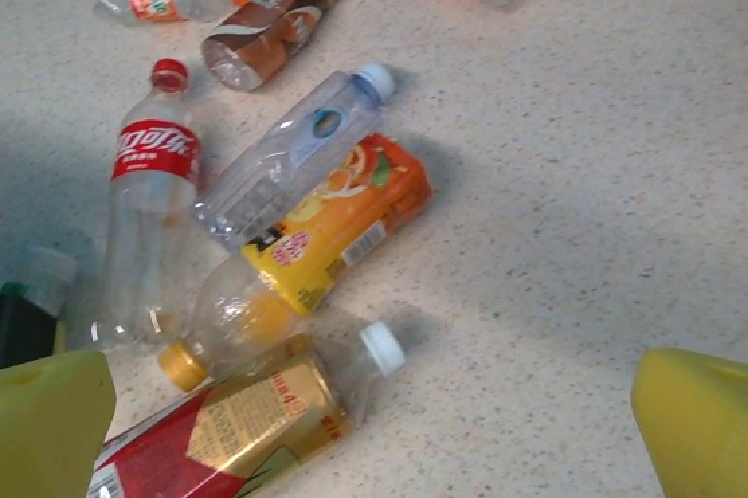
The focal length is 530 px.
Laterally, the white label at (375, 235) lies away from the gripper tips by 5 millimetres to the right.
The along-axis distance from the fingertips to the white label at (375, 235) works out to 223 millimetres.
